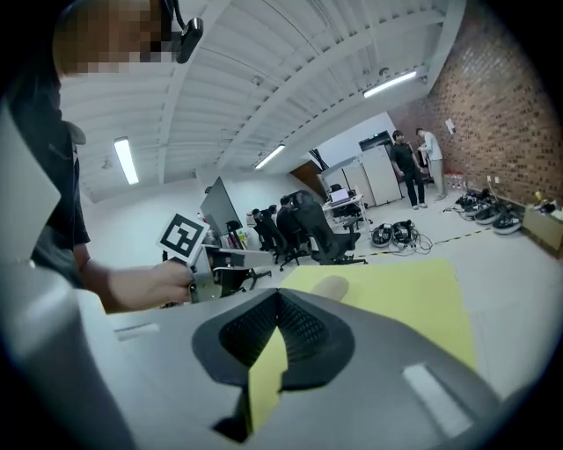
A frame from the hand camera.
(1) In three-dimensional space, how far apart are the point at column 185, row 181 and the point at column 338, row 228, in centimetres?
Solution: Close to 414.4 cm.
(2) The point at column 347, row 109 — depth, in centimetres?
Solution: It's about 248.1 cm away.
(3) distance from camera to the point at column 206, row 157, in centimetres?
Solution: It's 283.1 cm away.
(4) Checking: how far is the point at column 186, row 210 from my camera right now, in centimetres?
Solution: It's roughly 280.4 cm from the lens.
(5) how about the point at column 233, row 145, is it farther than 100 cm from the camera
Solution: yes
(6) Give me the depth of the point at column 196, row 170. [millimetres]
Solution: It's 3030 mm away.
